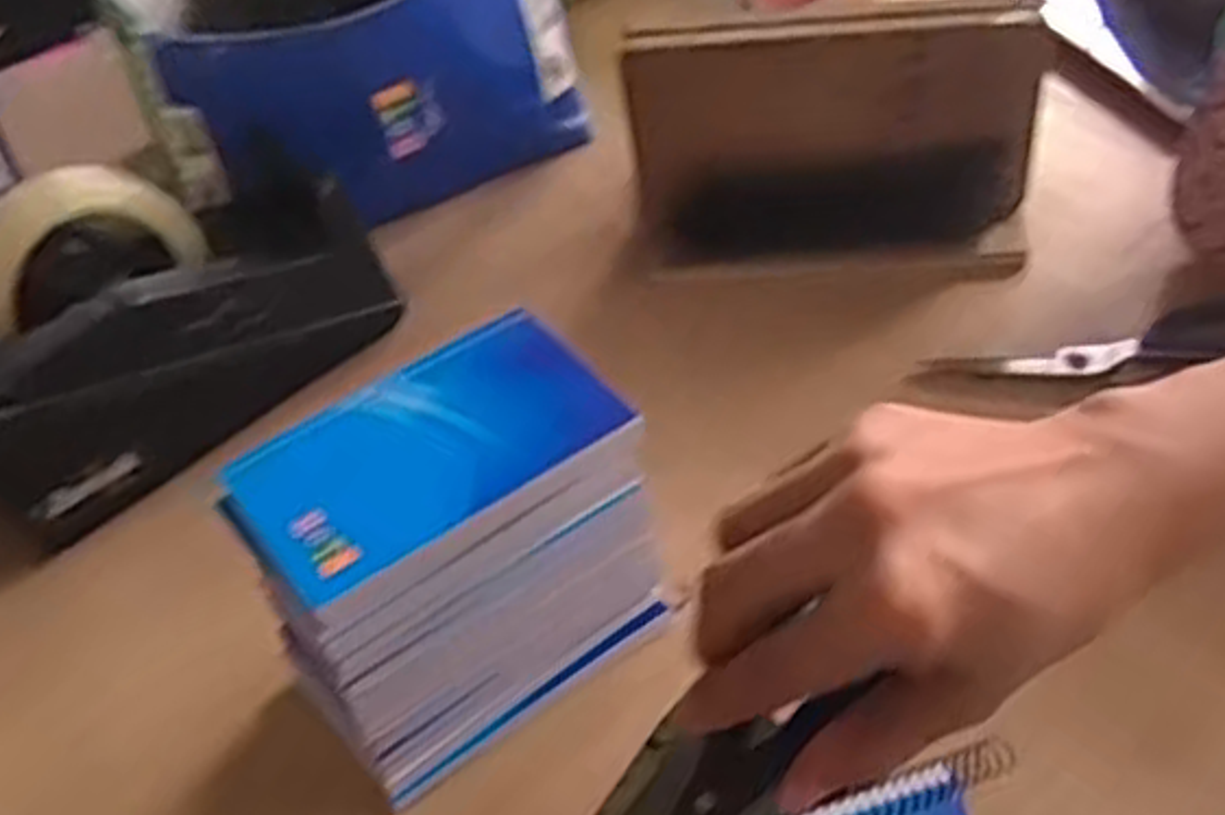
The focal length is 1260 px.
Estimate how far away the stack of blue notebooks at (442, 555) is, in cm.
49.2
